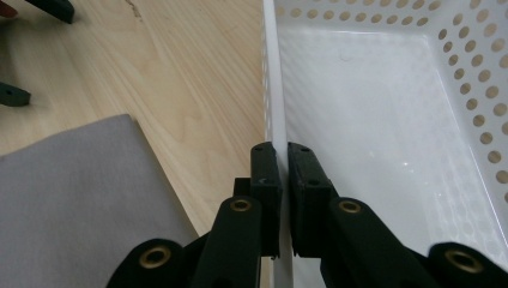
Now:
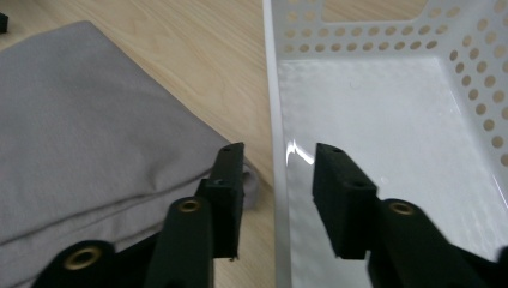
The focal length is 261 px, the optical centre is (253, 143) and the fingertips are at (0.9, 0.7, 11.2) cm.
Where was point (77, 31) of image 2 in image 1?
[119, 127]
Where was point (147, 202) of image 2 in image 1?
out of view
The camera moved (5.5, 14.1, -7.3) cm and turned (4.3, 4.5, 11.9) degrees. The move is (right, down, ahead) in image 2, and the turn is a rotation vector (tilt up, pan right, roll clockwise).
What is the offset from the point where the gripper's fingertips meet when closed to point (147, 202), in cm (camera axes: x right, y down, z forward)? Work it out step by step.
In image 1: out of view, so can't triangulate
Estimated depth ≈ 16.4 cm
Right of the camera = (x - centre x) × depth / focal length = (147 - 253) × 16.4 / 261 = -6.7 cm
Down from the camera = (y - centre y) × depth / focal length = (202 - 143) × 16.4 / 261 = 3.7 cm
From the fingertips = (right, down, depth) - fingertips = (-6.7, 3.7, 16.4) - (0.9, 0.7, 11.2) = (-7.6, 3.0, 5.2) cm
Between the fingers? no
